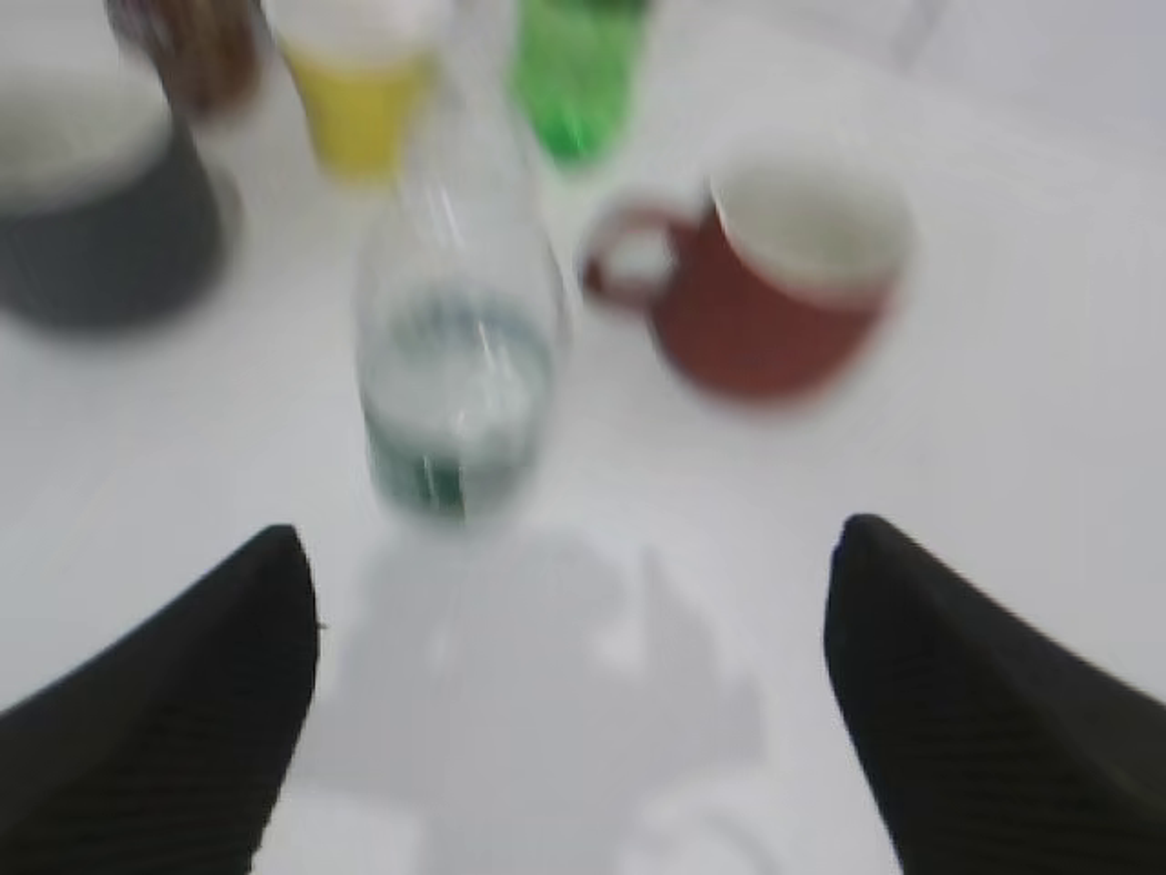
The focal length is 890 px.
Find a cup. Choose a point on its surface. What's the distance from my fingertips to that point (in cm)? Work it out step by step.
Where the fingertips would meet: at (578, 592), depth ~ 12.1 cm
Cup: at (778, 283), depth ~ 26.7 cm
Ahead = object depth - fingertip depth = 26.7 - 12.1 = 14.6 cm
Right of the fingertips ~ 5.8 cm
Down from the fingertips ~ -6.1 cm
Distance = sqrt(ahead**2 + right**2 + down**2) = sqrt(14.6**2 + 5.8**2 + (-6.1)**2) = 16.9 cm
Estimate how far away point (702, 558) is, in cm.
29.3
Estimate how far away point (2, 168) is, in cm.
26.5
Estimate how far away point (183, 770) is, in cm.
8.4
